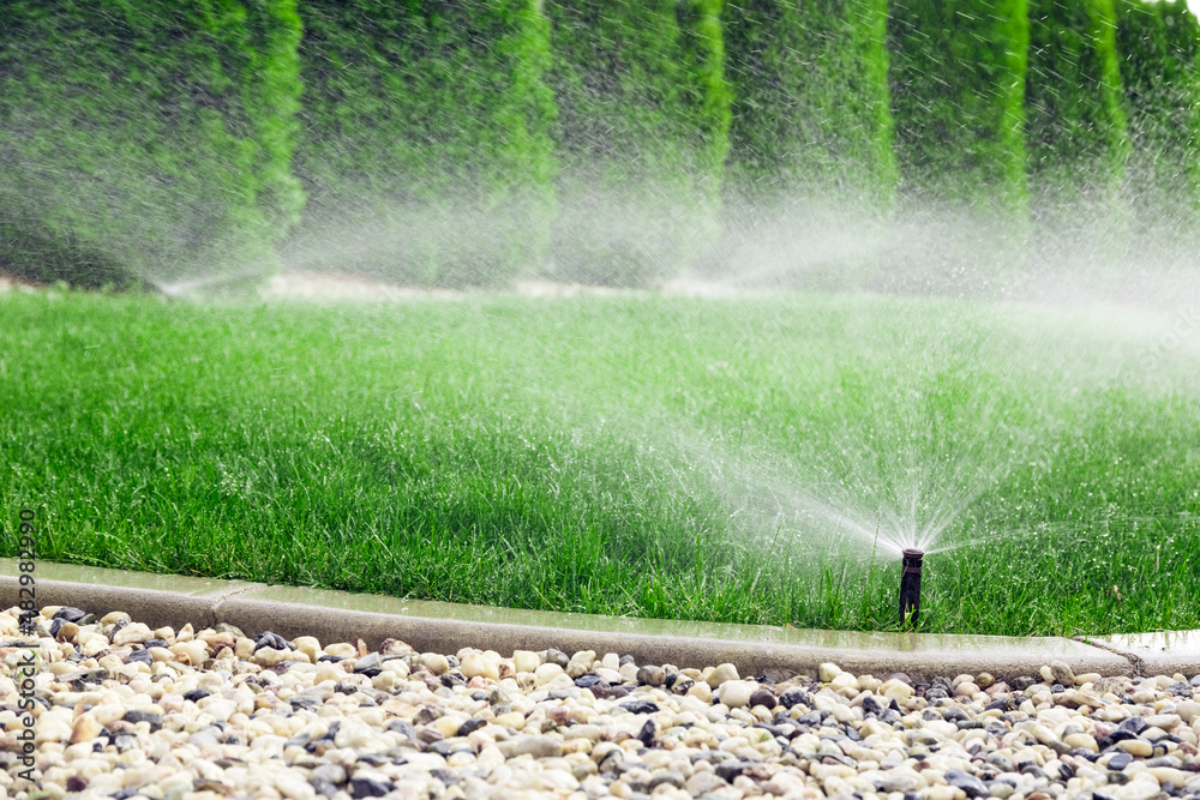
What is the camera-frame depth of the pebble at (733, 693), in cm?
258.6
